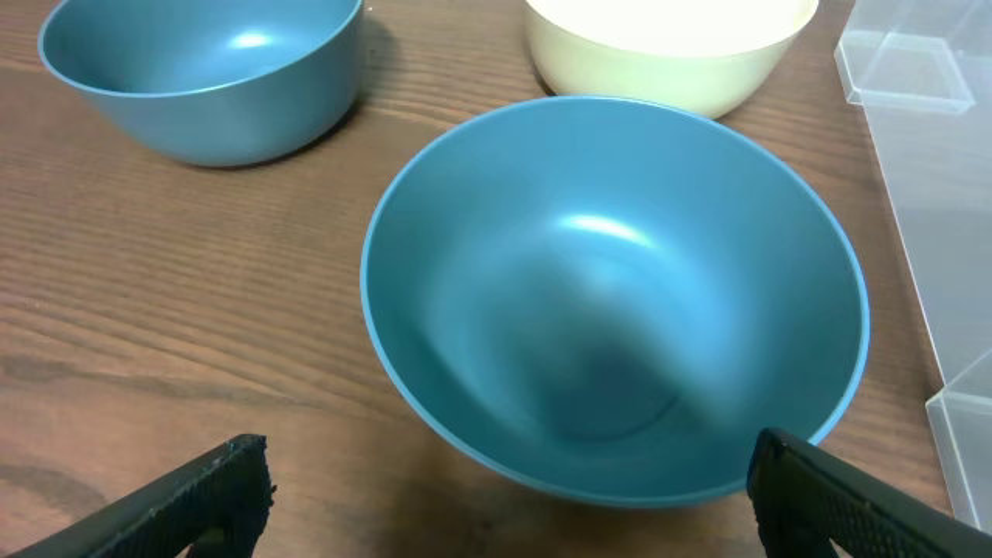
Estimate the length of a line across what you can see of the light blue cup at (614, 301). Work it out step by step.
Physical size ~ 15.9 cm
Opposite edges: (366, 239), (864, 364)
Size in the image = sqrt((864 - 366)**2 + (364 - 239)**2) = 513 px
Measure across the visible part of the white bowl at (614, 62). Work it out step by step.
Physical size ~ 13.0 cm
Opposite edges: (533, 58), (778, 58)
Size in the image = 778 - 533 = 245 px
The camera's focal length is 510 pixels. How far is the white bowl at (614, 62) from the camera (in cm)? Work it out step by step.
Depth = focal length * physical size / size in the image = 510 * 13.0 / 245 = 27.1 cm
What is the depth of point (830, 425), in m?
0.134
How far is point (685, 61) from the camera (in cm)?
24.0
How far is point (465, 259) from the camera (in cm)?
22.8
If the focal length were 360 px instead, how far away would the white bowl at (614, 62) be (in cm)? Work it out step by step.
Depth = focal length * physical size / size in the image = 360 * 13.0 / 245 = 19.1 cm
